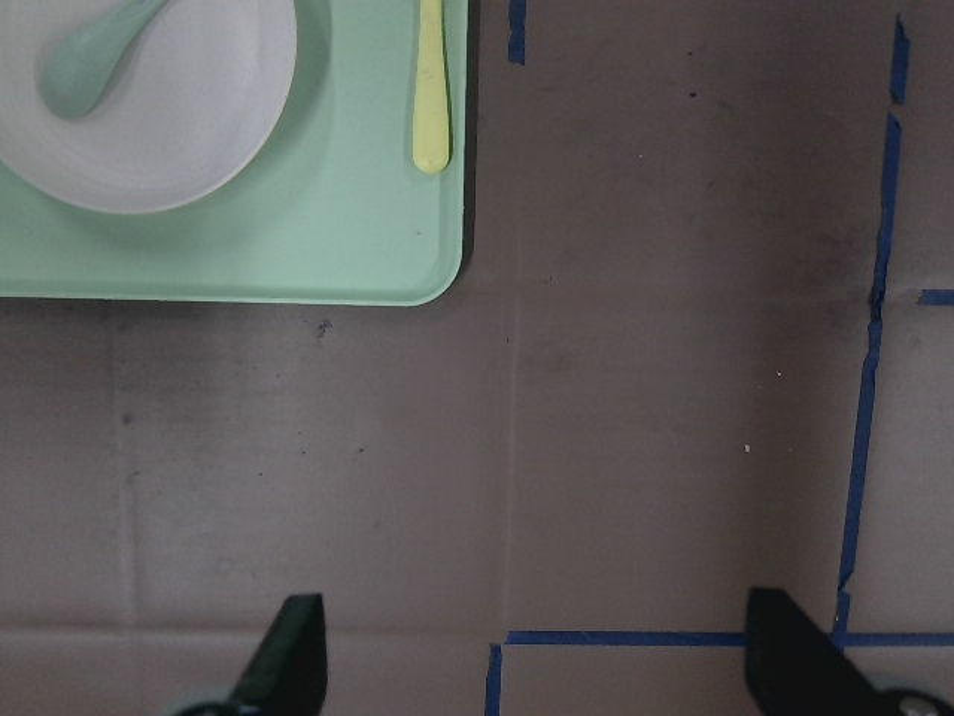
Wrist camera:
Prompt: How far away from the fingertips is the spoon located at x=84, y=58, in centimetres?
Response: The gap between the jaw tips and the spoon located at x=84, y=58 is about 42.1 centimetres.

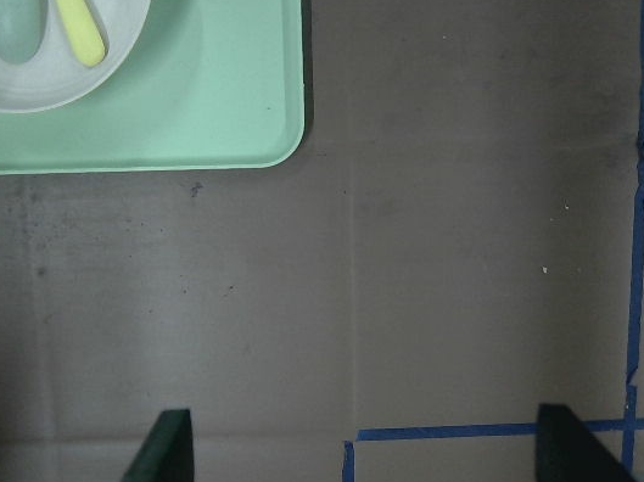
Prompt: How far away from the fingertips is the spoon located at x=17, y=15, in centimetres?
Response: The gap between the jaw tips and the spoon located at x=17, y=15 is about 41.0 centimetres.

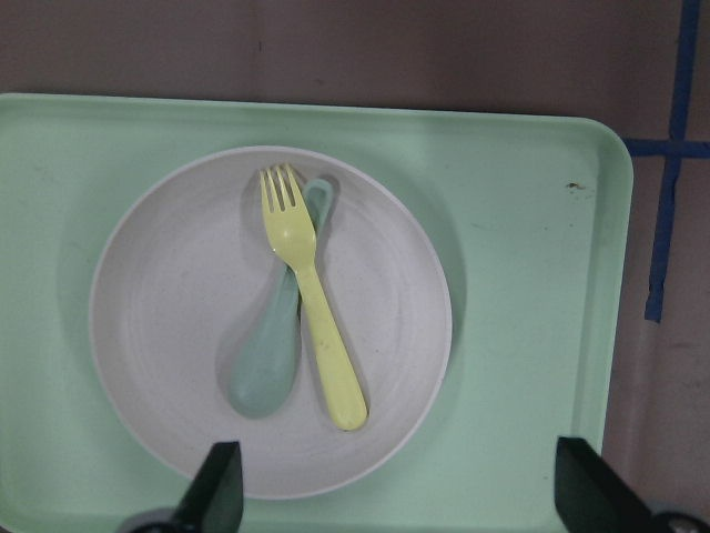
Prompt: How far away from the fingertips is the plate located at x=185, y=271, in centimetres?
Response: The gap between the jaw tips and the plate located at x=185, y=271 is about 18.9 centimetres.

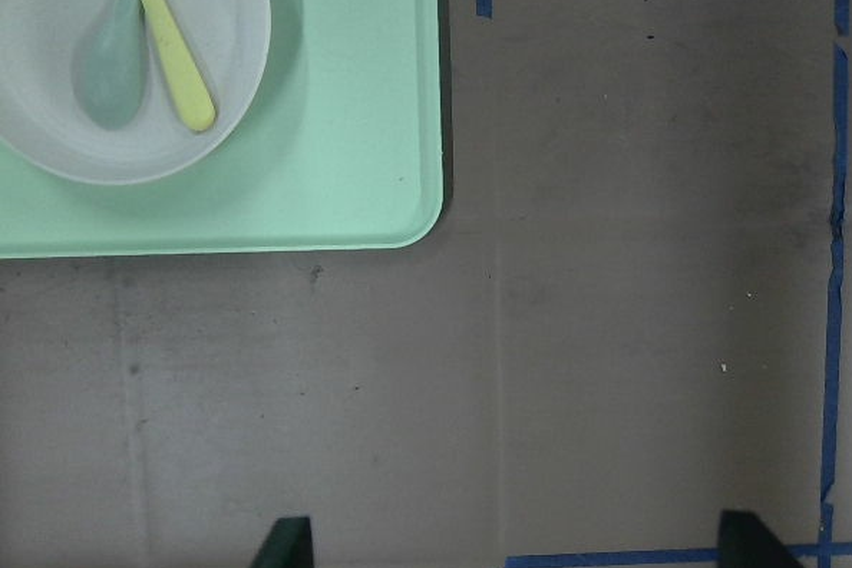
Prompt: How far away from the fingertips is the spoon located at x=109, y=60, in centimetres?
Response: The gap between the jaw tips and the spoon located at x=109, y=60 is about 41.2 centimetres.

